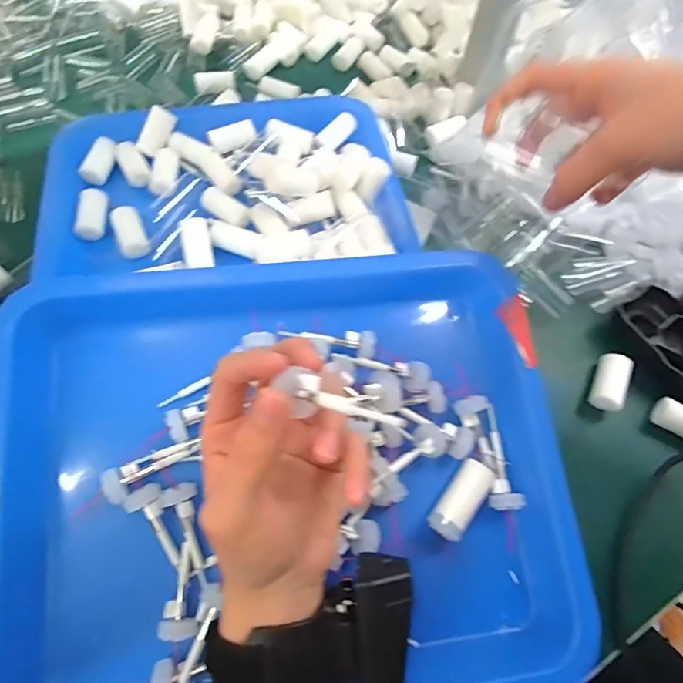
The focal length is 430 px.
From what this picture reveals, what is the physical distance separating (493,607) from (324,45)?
582mm

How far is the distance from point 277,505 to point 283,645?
0.200 ft

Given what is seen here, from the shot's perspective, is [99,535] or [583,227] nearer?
[99,535]

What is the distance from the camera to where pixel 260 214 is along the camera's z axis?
35.9 cm

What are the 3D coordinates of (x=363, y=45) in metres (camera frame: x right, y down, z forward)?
(0.026, -0.345, 0.507)

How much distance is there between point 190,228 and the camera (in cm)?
33.4

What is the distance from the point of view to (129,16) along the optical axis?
1.613 ft

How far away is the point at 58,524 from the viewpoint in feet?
0.870

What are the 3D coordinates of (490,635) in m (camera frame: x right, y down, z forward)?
(0.090, 0.177, 0.260)

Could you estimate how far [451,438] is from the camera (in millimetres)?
278

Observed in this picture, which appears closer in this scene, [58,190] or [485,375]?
[485,375]

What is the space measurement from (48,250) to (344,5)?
0.451m

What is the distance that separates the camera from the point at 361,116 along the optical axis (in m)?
0.406

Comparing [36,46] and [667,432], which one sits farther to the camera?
[36,46]

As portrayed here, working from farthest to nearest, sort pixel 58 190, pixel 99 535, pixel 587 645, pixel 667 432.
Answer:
pixel 58 190, pixel 667 432, pixel 99 535, pixel 587 645

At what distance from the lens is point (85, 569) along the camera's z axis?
270 mm

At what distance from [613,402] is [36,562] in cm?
39.0

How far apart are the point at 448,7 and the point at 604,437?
1.669 feet

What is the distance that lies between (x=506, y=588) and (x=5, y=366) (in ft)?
1.080

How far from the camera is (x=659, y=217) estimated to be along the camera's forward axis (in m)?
0.370

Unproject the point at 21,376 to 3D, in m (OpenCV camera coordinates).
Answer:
(-0.189, 0.021, 0.256)

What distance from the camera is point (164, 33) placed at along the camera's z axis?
498 millimetres

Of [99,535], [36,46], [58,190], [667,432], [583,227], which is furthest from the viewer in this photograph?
[36,46]
